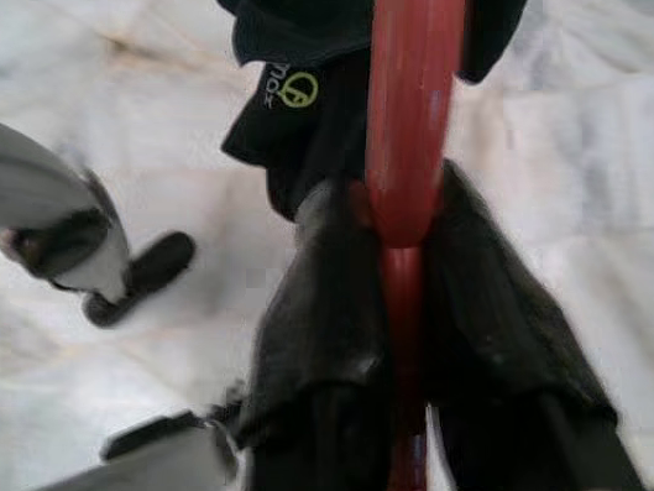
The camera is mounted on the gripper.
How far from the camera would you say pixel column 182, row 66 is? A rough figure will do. 89 cm.
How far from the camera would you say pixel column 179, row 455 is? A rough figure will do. 34 cm.
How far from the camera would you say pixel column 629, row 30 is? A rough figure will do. 91 cm.
